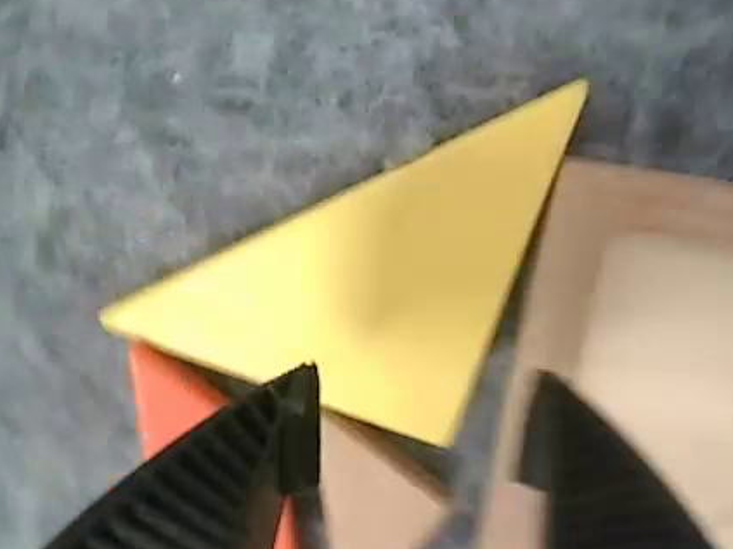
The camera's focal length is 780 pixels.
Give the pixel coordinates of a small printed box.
I don't see any small printed box in this image.
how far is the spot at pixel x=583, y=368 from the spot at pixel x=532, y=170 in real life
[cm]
around 4 cm
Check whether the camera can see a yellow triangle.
yes
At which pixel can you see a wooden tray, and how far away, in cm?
x=565, y=239, 14 cm
